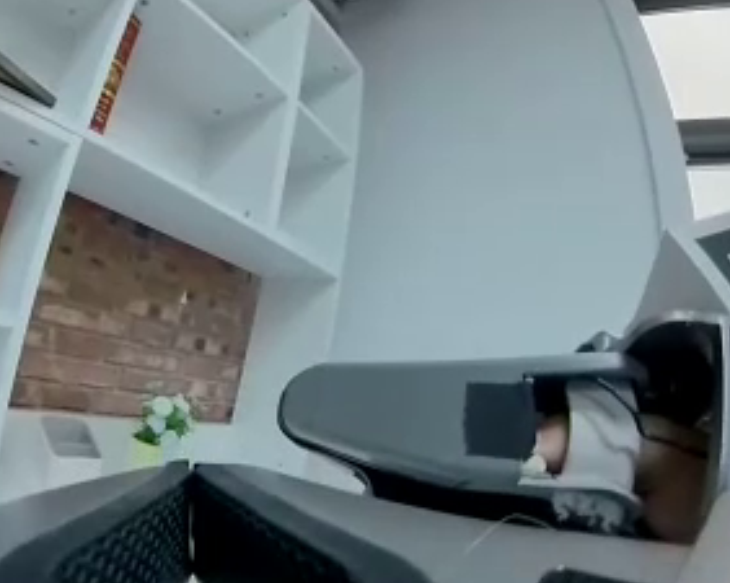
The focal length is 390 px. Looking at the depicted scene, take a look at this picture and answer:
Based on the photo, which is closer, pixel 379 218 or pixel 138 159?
pixel 138 159

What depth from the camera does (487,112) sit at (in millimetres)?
1389

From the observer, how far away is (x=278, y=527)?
0.078 m

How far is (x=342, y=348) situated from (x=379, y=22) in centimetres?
145.9

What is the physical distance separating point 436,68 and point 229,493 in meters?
1.714

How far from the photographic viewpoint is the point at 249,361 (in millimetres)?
1083

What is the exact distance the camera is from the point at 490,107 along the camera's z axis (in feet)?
4.555

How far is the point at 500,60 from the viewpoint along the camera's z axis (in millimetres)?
1415

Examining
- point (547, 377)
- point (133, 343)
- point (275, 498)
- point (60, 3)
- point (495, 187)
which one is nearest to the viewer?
point (275, 498)

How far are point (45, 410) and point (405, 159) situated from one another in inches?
54.24

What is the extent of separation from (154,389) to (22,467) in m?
0.445

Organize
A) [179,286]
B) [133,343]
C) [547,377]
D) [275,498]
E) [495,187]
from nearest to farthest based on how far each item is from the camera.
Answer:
[275,498], [547,377], [133,343], [179,286], [495,187]

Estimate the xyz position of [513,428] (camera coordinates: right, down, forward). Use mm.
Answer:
(40, 34, 106)

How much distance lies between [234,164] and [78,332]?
525mm

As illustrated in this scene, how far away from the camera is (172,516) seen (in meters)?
0.085

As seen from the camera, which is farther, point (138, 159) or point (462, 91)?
point (462, 91)

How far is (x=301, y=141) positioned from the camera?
3.279 ft

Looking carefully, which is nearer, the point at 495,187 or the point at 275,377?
the point at 275,377

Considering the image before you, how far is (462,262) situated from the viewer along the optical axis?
1.301m

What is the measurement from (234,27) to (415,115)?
765 millimetres

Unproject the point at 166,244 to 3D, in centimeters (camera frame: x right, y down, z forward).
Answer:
(-47.5, -11.8, 87.4)

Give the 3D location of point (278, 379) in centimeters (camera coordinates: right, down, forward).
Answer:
(-21.9, 23.7, 102.7)

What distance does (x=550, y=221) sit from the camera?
124.0 cm
